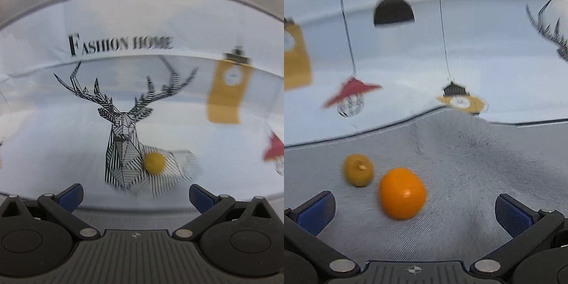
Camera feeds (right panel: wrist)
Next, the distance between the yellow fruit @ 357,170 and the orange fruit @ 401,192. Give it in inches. approximately 2 inches
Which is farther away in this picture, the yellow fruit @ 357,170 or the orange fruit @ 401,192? the yellow fruit
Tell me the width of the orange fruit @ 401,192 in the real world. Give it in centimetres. approximately 4 centimetres
